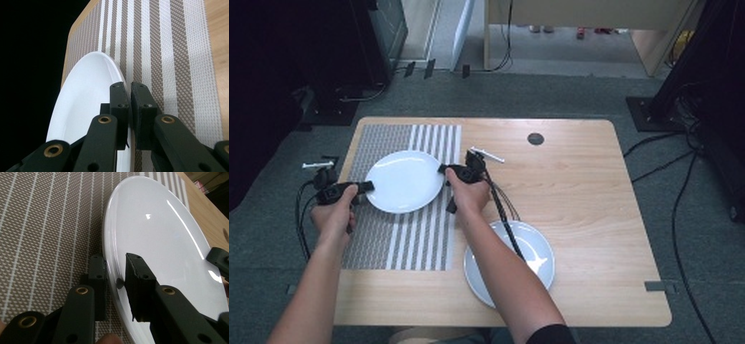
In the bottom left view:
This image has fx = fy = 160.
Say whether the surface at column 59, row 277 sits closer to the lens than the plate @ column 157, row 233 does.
Yes.

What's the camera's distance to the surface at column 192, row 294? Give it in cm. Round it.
20 cm.

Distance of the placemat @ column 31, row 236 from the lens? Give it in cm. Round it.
10 cm.

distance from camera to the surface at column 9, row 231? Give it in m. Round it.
0.09 m.

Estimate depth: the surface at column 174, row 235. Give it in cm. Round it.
21 cm.

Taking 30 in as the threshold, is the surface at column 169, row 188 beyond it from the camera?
No.

